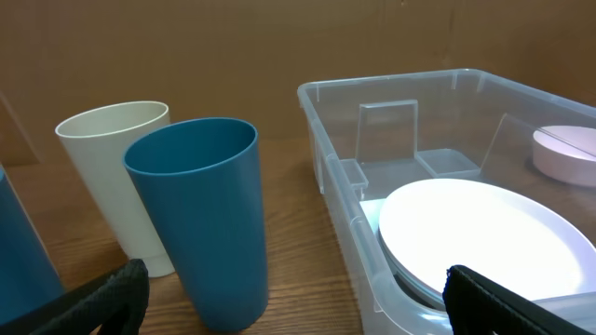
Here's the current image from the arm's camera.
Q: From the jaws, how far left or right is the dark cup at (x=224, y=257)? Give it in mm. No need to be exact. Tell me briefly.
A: From here, 51 millimetres left.
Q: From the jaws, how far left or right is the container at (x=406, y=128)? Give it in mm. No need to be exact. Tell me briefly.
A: From here, 169 millimetres right.
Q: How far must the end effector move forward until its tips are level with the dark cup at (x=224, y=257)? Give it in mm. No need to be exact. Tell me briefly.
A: 91 millimetres ahead.
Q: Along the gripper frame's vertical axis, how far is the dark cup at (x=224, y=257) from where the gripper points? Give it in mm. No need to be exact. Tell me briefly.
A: The gripper should go 76 millimetres down.
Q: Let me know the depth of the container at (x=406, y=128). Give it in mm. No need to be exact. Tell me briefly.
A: Depth: 479 millimetres.
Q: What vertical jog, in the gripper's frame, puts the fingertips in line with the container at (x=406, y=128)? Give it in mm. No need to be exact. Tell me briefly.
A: It's 82 millimetres down.
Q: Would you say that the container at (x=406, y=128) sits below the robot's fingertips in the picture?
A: No.
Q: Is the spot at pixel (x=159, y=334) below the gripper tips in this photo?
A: Yes.
